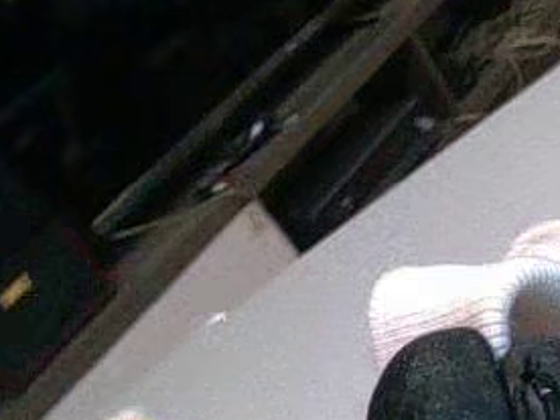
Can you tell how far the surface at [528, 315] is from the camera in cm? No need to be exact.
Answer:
11
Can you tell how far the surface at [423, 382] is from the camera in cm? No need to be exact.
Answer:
8
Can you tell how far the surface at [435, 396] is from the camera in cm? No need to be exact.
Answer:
8
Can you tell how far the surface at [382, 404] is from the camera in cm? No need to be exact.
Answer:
9
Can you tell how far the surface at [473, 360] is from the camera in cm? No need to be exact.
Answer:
9
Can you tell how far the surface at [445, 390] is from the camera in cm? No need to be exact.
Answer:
8
